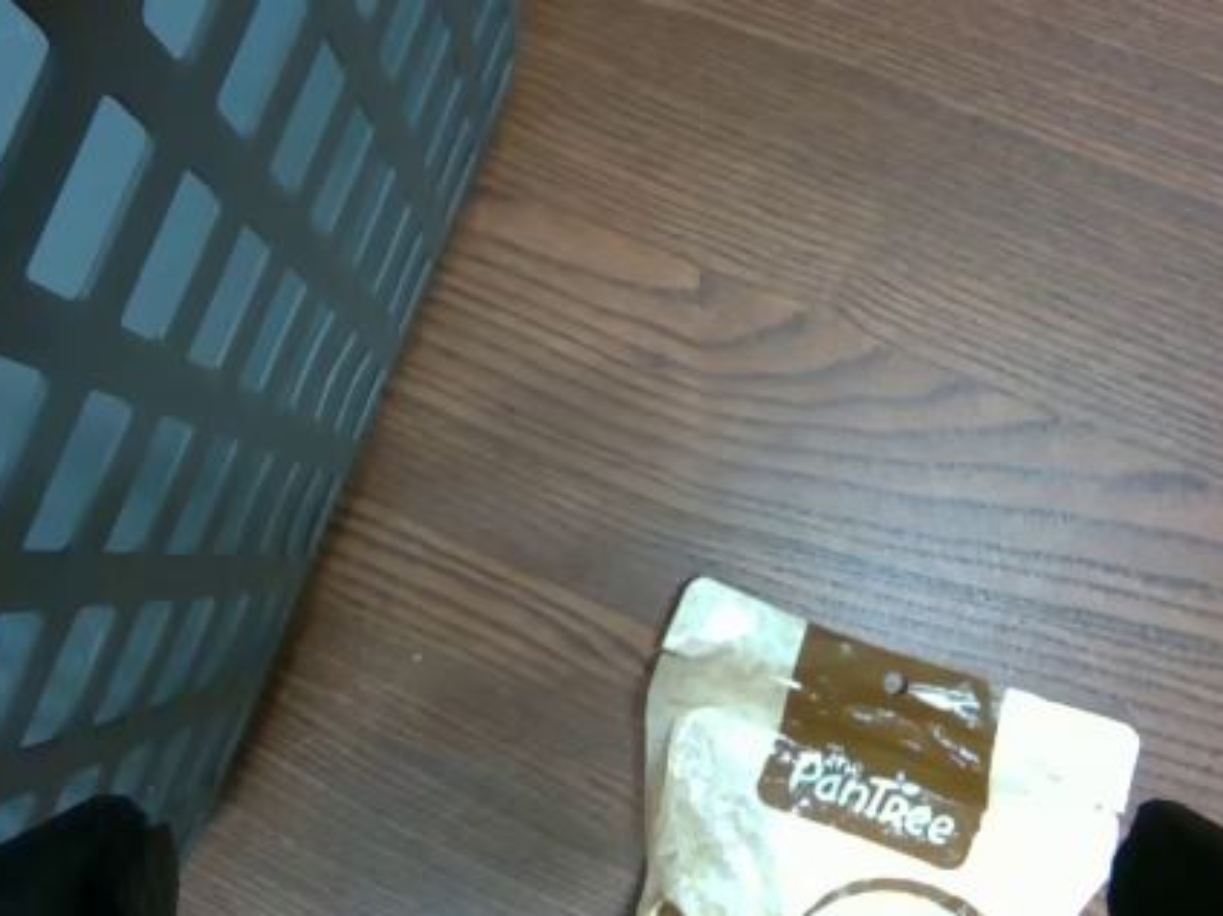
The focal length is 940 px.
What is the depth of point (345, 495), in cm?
33.3
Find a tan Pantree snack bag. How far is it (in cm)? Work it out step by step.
Location: (880, 822)
Edges: (647, 807), (1076, 914)
Size in pixels = sqrt((1076 - 647)^2 + (914 - 807)^2) = 442 px
Actual size: about 14.3 cm
Depth = focal length * actual size / size in pixels = 940 * 14.3 / 442 = 30.4 cm
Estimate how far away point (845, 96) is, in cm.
33.4
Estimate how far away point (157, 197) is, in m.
0.15
